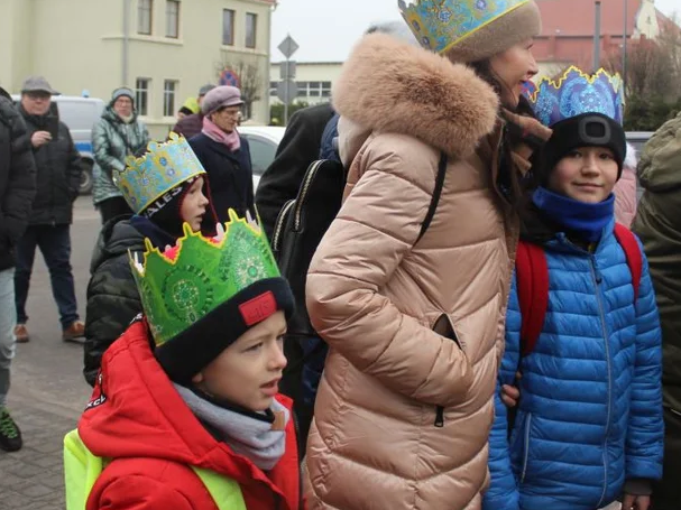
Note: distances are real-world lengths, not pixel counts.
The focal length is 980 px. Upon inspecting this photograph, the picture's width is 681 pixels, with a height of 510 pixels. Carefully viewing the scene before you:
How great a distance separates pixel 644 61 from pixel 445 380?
4000 centimetres

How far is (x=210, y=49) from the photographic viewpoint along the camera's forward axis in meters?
45.1

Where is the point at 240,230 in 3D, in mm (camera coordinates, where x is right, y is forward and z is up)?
(-207, 2049, 52)

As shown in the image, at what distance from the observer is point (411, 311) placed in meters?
2.31

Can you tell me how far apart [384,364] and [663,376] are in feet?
3.68

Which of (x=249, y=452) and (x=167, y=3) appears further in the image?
(x=167, y=3)

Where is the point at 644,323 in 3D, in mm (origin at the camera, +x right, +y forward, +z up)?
(827, 2685, -185)

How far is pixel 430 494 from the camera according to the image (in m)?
2.30

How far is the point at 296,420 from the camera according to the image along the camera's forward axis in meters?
3.00

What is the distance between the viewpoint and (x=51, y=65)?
43993 mm

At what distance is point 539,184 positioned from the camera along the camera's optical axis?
2.60 metres

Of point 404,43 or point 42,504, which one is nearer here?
point 404,43

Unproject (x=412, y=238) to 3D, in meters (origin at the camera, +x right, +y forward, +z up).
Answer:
(0.16, 2.24, 0.04)

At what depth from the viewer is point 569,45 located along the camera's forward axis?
73.9 metres

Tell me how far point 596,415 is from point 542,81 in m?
0.92

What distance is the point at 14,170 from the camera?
513 centimetres

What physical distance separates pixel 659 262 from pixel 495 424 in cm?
86

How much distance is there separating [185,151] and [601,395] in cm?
175

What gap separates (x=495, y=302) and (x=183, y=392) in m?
0.80

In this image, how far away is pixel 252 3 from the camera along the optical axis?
156ft

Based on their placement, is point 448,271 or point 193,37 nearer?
point 448,271

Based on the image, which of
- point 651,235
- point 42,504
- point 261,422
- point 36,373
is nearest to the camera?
point 261,422

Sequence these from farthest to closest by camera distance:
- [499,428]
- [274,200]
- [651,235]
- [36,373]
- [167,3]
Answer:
[167,3]
[36,373]
[274,200]
[651,235]
[499,428]
